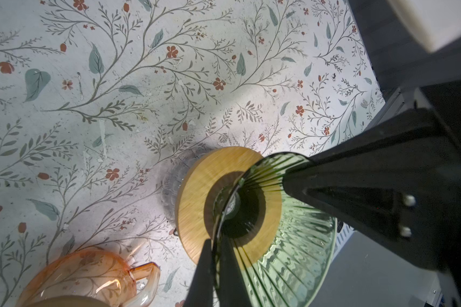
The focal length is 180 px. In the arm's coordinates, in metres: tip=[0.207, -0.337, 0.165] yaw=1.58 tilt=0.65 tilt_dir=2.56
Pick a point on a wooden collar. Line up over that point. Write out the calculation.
Wooden collar: at (197, 185)
Where the gripper would land: (189, 221)
Error right in the picture ~ 0.006 m
Error up in the picture ~ 0.025 m
Picture right, in the arm's axes = (cos(yaw), sin(yaw)) = (cos(1.58), sin(1.58)) = (-0.009, 1.000)
Picture up, in the arm's axes = (-sin(yaw), cos(yaw)) = (-1.000, -0.009)
Move = error right * picture right + error up * picture up = 0.006 * (-0.009, 1.000) + 0.025 * (-1.000, -0.009) = (-0.025, 0.006) m
Target = tip + move = (0.207, -0.337) + (-0.025, 0.006) = (0.182, -0.331) m
Length of the move = sqrt((-0.025)**2 + 0.006**2) = 0.026 m
Lined up to begin with (within 0.02 m)? 0.026 >= 0.02, so no
